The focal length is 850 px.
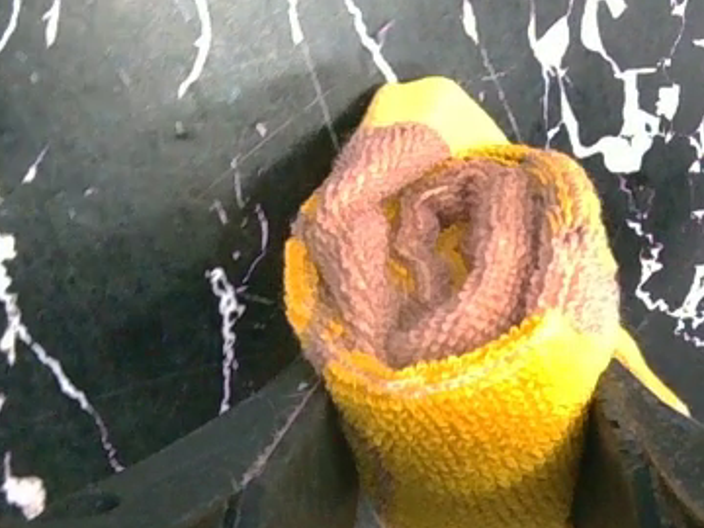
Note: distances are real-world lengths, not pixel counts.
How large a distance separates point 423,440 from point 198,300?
5.9cm

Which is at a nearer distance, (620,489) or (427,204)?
(620,489)

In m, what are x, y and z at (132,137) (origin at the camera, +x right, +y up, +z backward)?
(-0.034, 0.020, -0.139)

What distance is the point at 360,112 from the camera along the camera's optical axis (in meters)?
0.15

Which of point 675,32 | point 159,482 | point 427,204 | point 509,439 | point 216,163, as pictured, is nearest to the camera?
point 159,482

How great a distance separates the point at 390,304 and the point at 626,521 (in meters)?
0.04

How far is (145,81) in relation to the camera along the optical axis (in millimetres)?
138

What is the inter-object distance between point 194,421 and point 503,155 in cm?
7.4

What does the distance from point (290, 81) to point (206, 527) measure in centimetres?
9.2

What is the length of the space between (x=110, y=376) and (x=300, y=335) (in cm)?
4.7

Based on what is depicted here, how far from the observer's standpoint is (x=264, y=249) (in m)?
0.15

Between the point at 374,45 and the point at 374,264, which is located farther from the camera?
the point at 374,45

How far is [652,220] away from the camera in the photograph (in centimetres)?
18.5

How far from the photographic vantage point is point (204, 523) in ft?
0.23

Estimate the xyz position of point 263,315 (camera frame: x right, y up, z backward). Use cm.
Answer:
(-1.5, -0.9, -15.6)

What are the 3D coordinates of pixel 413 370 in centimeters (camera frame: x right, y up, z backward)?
(0.8, -1.3, -10.3)

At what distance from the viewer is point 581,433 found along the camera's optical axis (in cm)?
11.1

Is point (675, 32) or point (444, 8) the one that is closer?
point (444, 8)

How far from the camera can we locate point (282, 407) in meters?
0.11

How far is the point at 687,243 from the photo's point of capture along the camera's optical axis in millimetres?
191

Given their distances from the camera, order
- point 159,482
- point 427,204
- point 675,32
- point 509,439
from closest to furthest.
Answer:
point 159,482 < point 509,439 < point 427,204 < point 675,32

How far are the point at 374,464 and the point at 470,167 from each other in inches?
1.78

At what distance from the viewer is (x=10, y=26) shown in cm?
12.9
